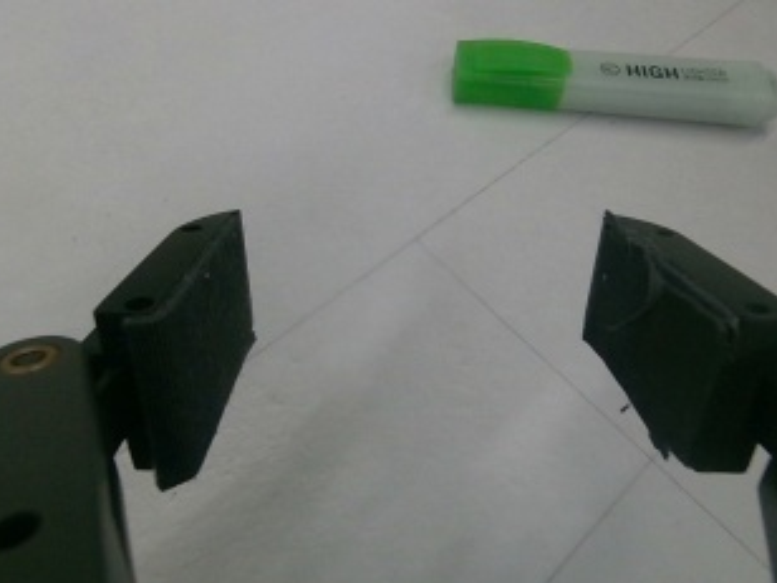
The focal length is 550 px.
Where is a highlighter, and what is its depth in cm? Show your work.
Pixel: (510, 71)
Edge pixels: (616, 113), (621, 55)
Size in pixels = sqrt((621 - 616)**2 + (113 - 55)**2) = 58 px
Physical size ~ 2.1 cm
Distance = focal length * physical size / size in pixels = 550 * 2.1 / 58 = 19.9 cm
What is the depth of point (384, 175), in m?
0.188
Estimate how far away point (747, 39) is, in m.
0.231
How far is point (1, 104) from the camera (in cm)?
19.4
